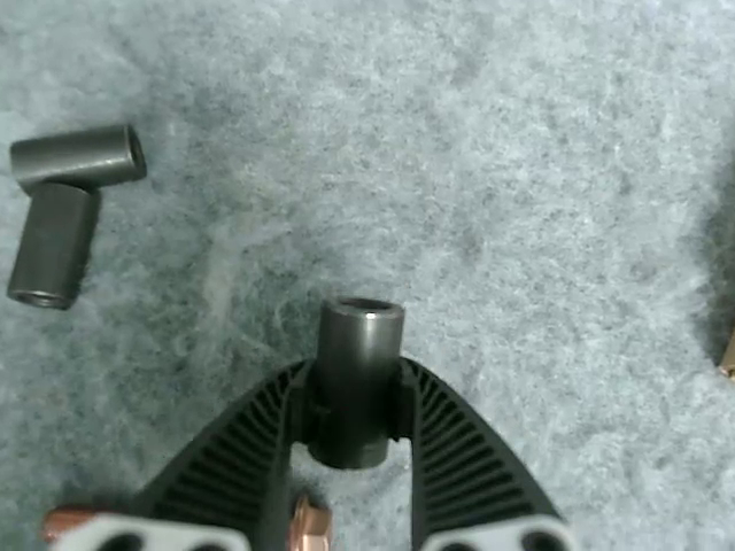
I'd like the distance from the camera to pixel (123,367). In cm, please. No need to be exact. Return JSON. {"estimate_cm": 15}
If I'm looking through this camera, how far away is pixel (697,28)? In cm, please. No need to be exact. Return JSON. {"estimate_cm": 22}
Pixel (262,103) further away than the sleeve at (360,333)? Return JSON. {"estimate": true}
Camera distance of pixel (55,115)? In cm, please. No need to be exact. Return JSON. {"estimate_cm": 17}
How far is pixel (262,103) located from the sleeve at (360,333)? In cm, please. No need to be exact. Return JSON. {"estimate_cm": 10}
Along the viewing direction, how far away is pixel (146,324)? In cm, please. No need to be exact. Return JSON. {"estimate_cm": 15}
